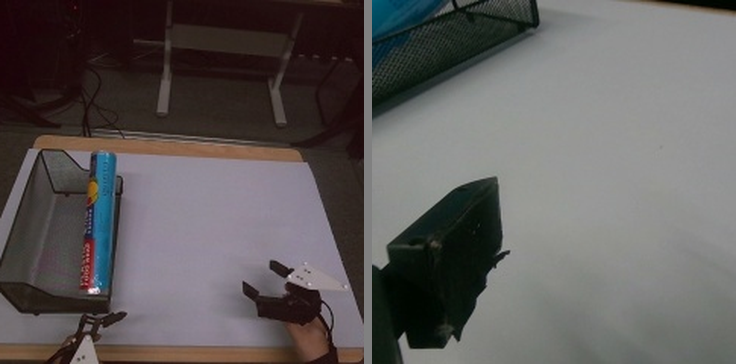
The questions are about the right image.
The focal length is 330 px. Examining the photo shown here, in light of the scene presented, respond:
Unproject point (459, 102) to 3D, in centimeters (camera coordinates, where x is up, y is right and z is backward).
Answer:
(7.6, -8.9, -32.7)

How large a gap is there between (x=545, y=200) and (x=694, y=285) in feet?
0.338

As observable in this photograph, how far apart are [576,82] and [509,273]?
0.206 m

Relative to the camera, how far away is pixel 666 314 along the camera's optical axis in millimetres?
148

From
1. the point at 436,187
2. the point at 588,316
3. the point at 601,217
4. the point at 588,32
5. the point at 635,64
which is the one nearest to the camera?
the point at 588,316

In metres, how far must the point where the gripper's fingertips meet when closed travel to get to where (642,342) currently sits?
0.074

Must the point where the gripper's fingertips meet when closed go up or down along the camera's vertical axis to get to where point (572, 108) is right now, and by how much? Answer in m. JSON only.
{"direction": "up", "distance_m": 0.071}

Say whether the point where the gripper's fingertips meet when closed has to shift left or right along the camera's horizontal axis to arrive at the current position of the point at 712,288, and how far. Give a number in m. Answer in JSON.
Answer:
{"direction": "right", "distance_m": 0.053}

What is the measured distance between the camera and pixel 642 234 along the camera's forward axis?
18.3 centimetres

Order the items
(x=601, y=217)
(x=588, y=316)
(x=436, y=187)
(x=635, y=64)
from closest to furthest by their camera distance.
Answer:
(x=588, y=316), (x=601, y=217), (x=436, y=187), (x=635, y=64)

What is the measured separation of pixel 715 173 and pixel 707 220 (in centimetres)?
4.0

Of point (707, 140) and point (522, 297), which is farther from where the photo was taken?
point (707, 140)

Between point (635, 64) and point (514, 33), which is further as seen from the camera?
point (514, 33)

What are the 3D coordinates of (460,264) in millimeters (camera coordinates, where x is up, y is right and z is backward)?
(-18, -20, -74)

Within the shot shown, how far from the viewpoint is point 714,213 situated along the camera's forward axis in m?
0.183

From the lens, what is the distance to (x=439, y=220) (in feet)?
0.243

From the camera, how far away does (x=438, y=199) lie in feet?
0.766

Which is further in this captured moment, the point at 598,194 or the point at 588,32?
the point at 588,32

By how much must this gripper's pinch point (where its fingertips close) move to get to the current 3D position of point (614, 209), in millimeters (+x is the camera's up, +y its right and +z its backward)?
(-11, 13, -89)

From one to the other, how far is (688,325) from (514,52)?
0.349m

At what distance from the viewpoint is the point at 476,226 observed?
0.080 m

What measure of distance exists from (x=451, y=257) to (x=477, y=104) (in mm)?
269

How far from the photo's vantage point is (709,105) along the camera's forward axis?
0.259m

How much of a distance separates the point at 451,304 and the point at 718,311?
12.6 cm

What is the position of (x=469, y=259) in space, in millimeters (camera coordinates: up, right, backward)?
(-18, -19, -78)

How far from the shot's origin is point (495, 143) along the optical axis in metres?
0.270

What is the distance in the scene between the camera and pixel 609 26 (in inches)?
16.17
